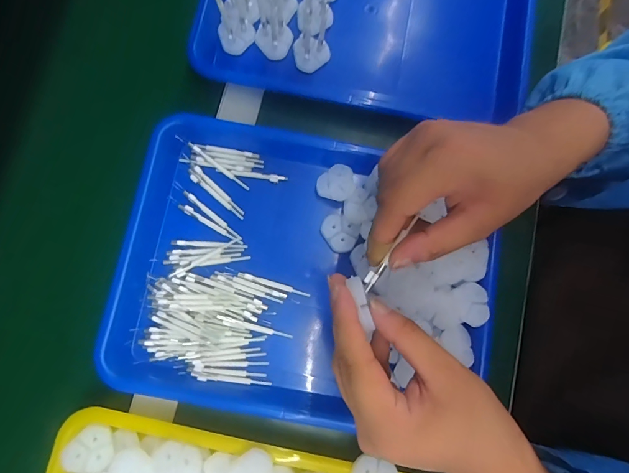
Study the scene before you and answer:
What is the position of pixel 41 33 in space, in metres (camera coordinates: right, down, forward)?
(-0.495, -0.369, 0.655)

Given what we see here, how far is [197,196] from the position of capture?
345 millimetres

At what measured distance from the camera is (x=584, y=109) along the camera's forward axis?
25.5cm

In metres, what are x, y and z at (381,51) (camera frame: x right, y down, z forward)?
(0.072, -0.197, 0.385)

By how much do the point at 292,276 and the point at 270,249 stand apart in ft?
0.107

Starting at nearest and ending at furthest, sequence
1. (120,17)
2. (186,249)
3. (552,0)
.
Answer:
(186,249) < (552,0) < (120,17)

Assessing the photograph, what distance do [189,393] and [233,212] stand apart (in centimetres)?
16.3

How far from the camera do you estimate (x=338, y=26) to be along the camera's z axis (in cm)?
38.1

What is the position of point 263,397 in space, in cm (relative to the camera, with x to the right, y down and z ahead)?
(-4.5, 13.9, 31.3)

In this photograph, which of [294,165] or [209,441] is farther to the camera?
[294,165]

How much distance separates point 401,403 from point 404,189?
0.124 metres

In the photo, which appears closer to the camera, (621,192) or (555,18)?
(621,192)

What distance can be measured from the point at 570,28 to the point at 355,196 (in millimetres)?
1311

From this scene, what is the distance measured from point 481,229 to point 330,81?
22.9 cm

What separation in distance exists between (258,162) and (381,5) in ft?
0.711

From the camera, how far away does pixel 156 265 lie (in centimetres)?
33.5

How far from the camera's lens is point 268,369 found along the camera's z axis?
1.076ft

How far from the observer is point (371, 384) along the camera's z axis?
0.668ft

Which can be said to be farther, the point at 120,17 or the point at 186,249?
the point at 120,17

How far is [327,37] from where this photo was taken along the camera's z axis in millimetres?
378

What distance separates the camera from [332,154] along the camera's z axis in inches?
13.55

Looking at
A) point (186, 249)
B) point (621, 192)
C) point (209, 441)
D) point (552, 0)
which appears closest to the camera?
point (621, 192)

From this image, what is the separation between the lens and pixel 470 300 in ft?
1.031
